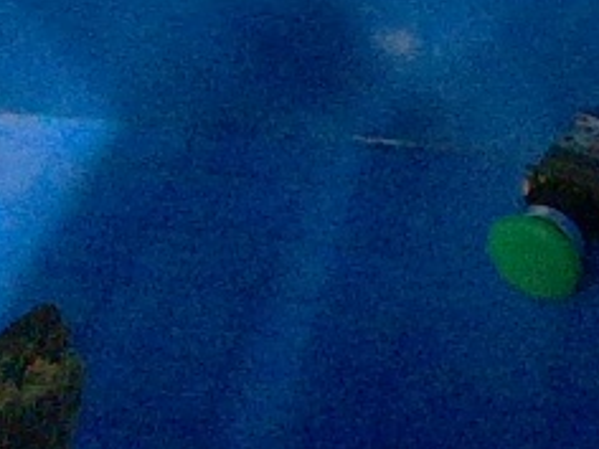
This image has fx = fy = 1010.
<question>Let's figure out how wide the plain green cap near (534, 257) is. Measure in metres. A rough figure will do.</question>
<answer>A grasp on the plain green cap near (534, 257) requires a jaw opening of about 0.04 m.</answer>
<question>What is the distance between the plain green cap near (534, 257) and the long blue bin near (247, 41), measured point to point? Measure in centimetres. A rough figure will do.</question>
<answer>The Euclidean distance from the plain green cap near (534, 257) to the long blue bin near (247, 41) measures 15 cm.</answer>
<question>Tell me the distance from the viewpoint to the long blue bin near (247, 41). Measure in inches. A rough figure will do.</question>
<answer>The range from the camera to the long blue bin near (247, 41) is 16 in.</answer>
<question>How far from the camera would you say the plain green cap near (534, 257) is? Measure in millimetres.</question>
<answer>The plain green cap near (534, 257) appears at a camera distance of 355 mm.</answer>
